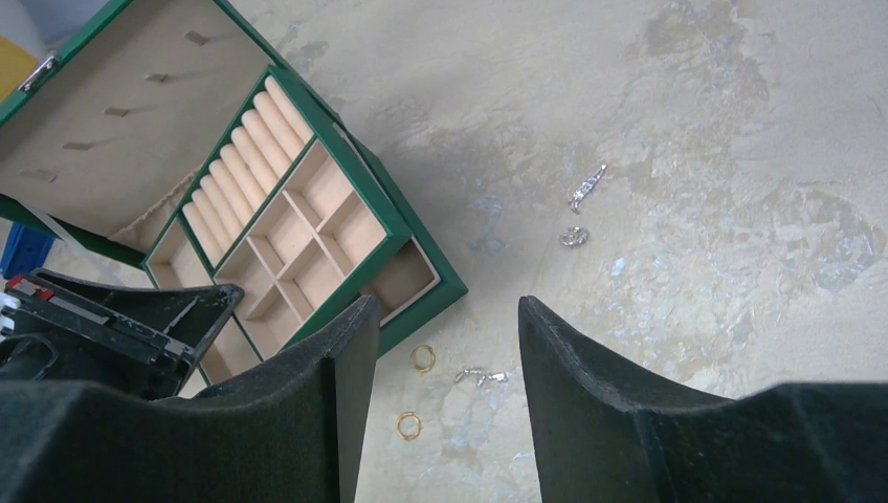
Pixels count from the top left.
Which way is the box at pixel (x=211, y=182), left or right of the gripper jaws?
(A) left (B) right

A

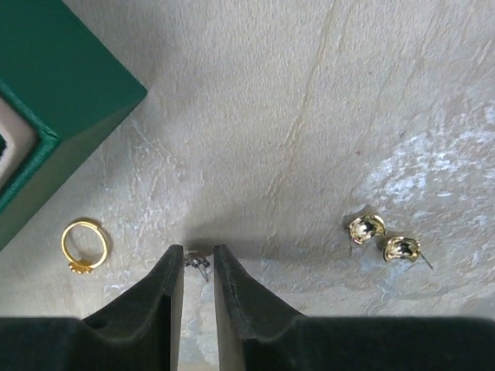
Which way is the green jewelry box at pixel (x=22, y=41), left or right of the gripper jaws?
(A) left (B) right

A

